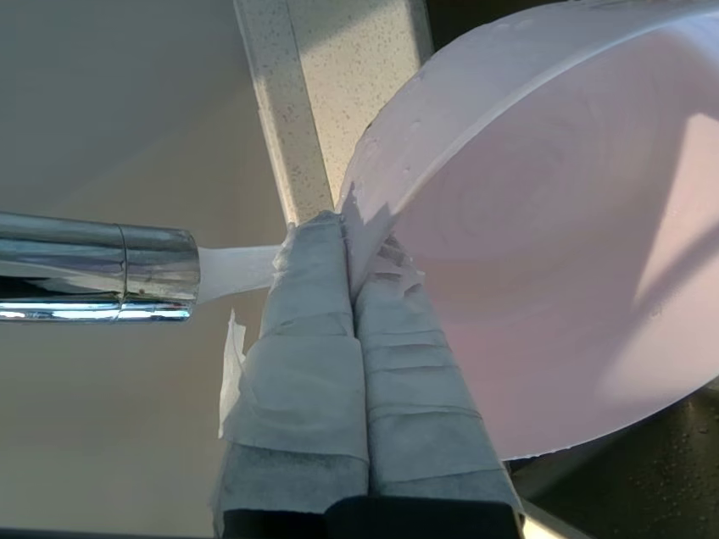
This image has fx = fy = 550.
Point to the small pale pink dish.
(593, 213)

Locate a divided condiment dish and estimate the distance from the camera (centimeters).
I can't answer that: there isn't a divided condiment dish in the photo.

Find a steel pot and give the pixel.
I'd need a view that shows the steel pot, and this one doesn't.

